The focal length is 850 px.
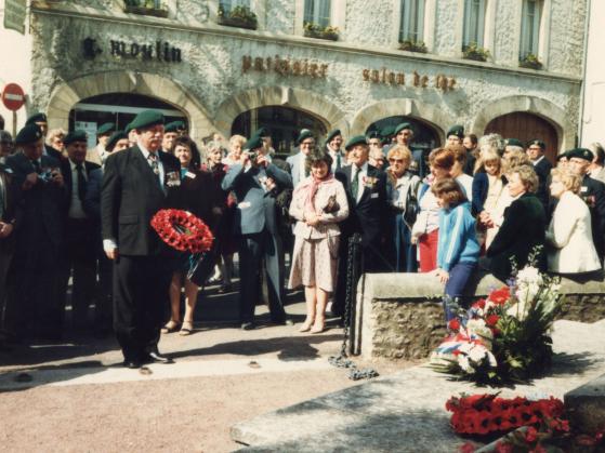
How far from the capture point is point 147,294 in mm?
6879

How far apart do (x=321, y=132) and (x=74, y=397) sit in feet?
50.4

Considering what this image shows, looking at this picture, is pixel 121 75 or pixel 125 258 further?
pixel 121 75

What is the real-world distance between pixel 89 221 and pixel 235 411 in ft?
10.9

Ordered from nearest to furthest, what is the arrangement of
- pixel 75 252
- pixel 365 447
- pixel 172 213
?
pixel 365 447
pixel 172 213
pixel 75 252

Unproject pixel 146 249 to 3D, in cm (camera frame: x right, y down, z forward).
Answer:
(-123, 18, 672)

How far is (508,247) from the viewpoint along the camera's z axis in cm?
739

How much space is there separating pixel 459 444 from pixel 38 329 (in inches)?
199

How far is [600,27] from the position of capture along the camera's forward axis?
24.6 m

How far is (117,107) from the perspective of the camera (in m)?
18.0

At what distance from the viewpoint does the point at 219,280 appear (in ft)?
39.7

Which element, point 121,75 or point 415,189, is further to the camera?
point 121,75

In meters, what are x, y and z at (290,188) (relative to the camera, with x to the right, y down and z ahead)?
(-0.13, -0.42, 9.35)

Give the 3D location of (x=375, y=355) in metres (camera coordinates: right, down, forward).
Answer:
(0.63, 1.11, 7.35)

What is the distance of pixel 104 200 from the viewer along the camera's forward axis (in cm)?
677

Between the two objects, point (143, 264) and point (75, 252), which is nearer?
point (143, 264)

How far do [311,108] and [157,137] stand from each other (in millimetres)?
13550

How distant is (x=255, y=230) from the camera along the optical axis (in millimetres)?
8903

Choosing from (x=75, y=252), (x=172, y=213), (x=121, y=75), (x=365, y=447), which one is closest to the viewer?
(x=365, y=447)

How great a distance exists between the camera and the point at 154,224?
658cm

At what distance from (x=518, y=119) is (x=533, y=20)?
2804 mm

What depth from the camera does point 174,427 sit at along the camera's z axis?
5.41 m

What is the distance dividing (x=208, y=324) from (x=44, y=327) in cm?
173
